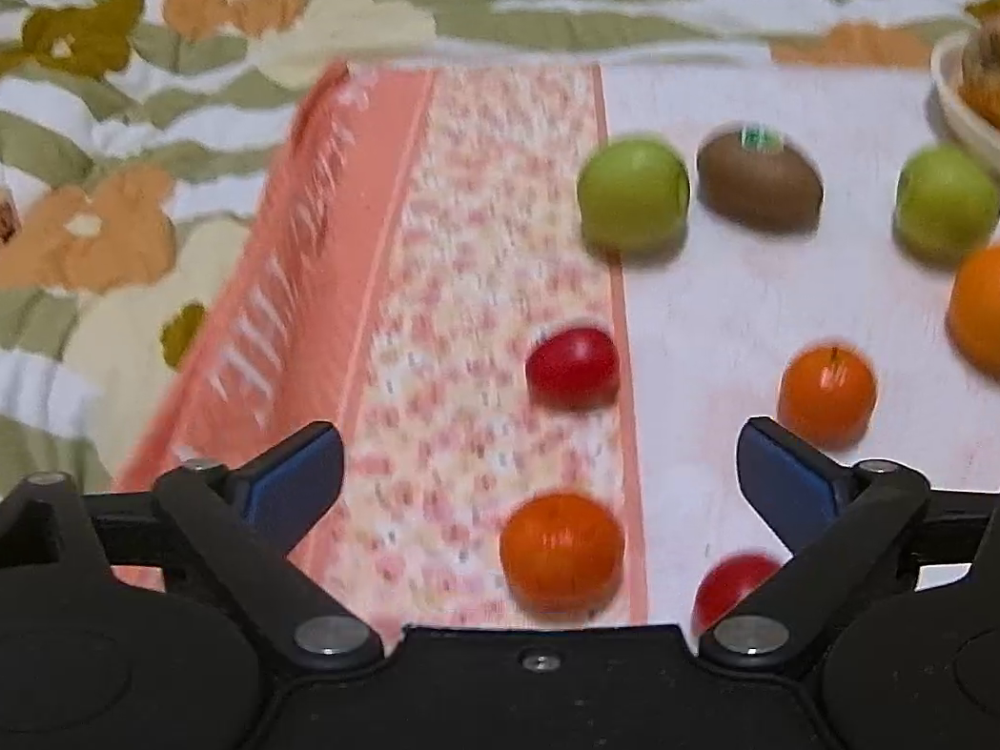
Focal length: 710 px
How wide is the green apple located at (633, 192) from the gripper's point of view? 5.1 cm
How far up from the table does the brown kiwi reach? 3.7 cm
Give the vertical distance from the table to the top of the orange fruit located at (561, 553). 2.9 cm
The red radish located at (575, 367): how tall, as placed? 2.3 cm
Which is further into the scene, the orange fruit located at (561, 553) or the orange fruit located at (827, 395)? the orange fruit located at (827, 395)
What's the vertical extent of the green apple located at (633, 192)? 4.7 cm
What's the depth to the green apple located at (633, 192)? 30.5 cm
